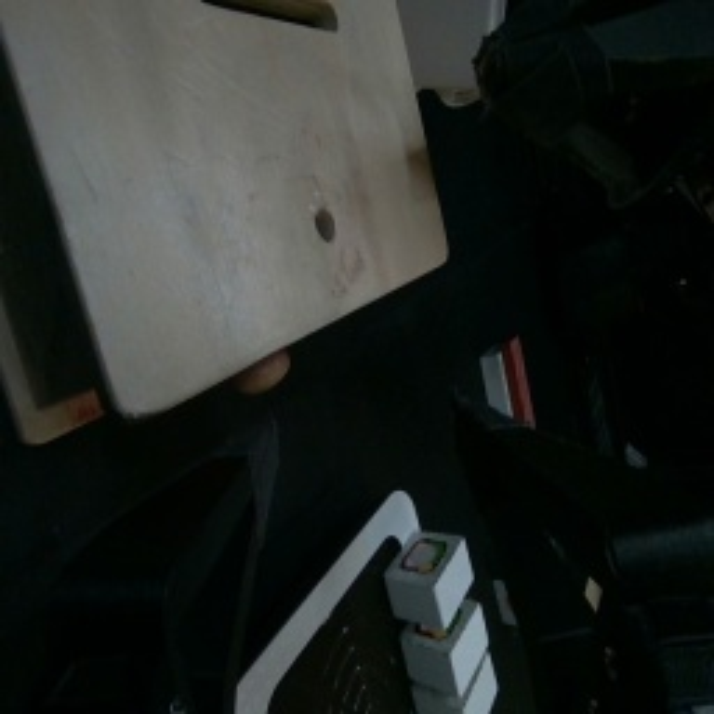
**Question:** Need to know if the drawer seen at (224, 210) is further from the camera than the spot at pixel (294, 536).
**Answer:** No

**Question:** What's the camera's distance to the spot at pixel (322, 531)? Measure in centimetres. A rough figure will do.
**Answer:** 26 centimetres

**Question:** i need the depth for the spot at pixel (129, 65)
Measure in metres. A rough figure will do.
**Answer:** 0.10 metres

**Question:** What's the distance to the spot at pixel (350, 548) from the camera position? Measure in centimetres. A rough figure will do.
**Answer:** 23 centimetres

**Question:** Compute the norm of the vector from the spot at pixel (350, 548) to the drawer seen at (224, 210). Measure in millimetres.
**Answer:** 162 millimetres

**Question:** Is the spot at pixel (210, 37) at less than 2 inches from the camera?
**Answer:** No

